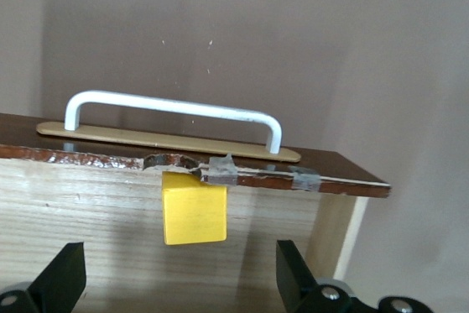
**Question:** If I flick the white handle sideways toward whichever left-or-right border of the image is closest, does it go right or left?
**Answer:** left

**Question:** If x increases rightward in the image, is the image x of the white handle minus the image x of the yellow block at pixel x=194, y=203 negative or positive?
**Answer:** negative

